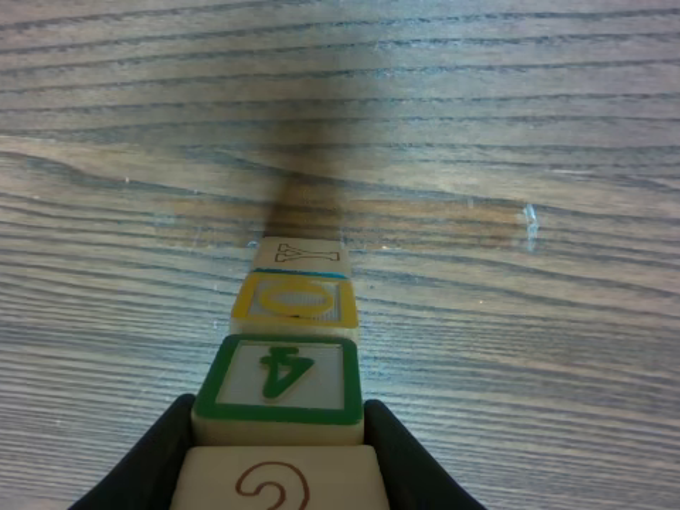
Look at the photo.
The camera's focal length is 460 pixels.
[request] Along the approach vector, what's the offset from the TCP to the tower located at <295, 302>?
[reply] ~28 millimetres
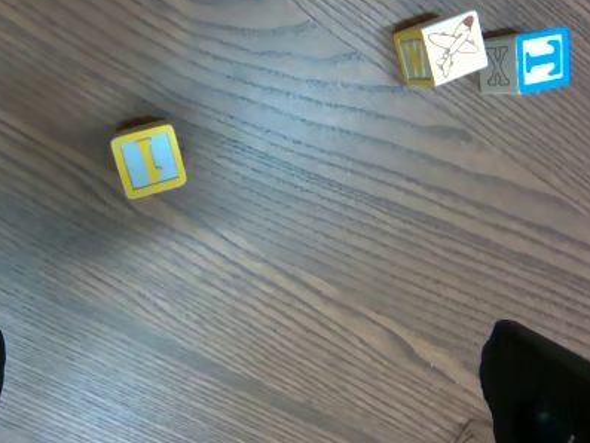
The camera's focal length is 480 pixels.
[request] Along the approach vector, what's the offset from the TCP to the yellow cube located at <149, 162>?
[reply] ~134 millimetres
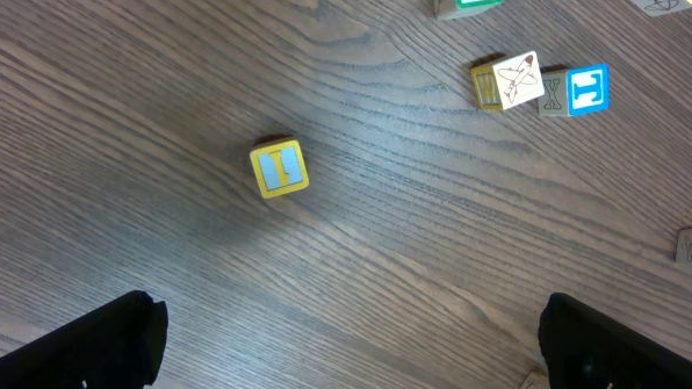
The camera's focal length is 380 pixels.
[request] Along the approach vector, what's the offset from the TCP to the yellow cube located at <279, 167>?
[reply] ~135 millimetres
